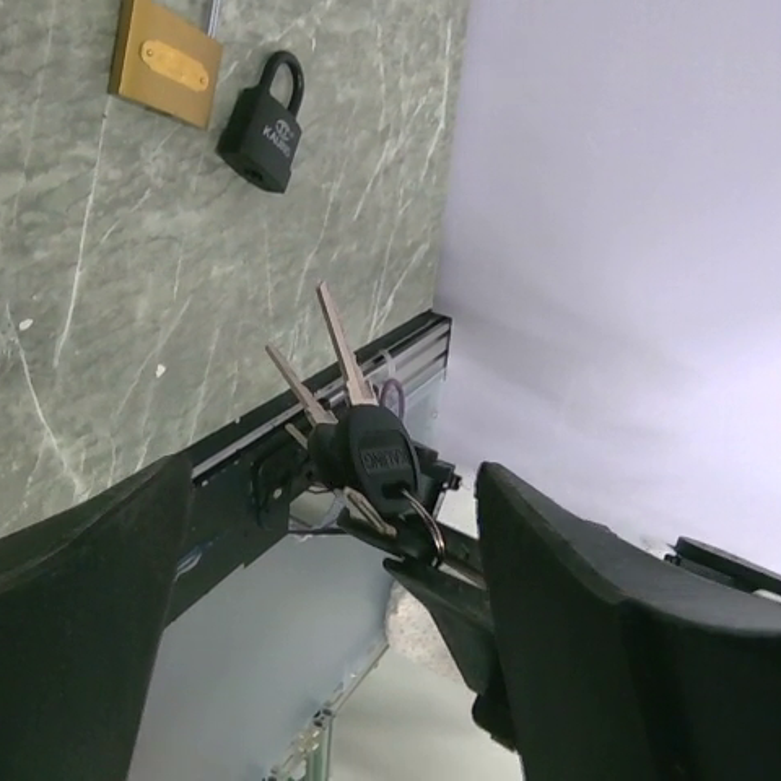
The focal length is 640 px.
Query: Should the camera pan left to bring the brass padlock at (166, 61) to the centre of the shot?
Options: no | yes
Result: yes
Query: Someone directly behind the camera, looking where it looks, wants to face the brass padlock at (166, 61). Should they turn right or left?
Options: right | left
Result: left
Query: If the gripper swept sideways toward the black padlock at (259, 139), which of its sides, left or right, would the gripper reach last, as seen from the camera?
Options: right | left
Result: left
